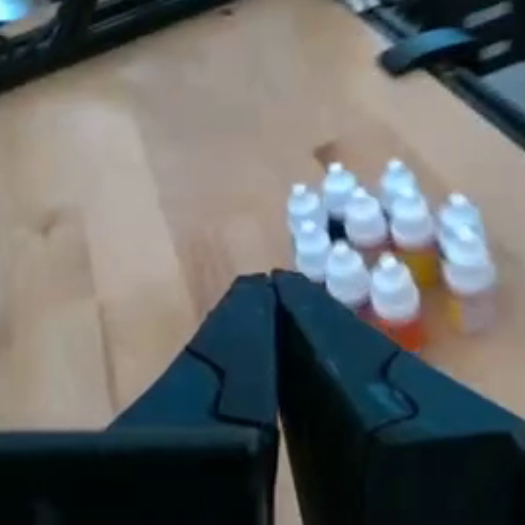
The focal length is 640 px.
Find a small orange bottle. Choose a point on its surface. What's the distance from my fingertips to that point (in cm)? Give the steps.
Where the fingertips would meet: pixel (263, 288), depth ≈ 11.0 cm
Small orange bottle: pixel (393, 291), depth ≈ 23.5 cm
Ahead = object depth - fingertip depth = 23.5 - 11.0 = 12.5 cm
Right of the fingertips ≈ 5.9 cm
Down from the fingertips ≈ 2.3 cm
Distance = √(ahead² + right² + down²) = √(12.5² + 5.9² + 2.3²) = 14.0 cm
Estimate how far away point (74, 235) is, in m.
0.380
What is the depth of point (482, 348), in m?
0.248
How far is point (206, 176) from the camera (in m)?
0.385
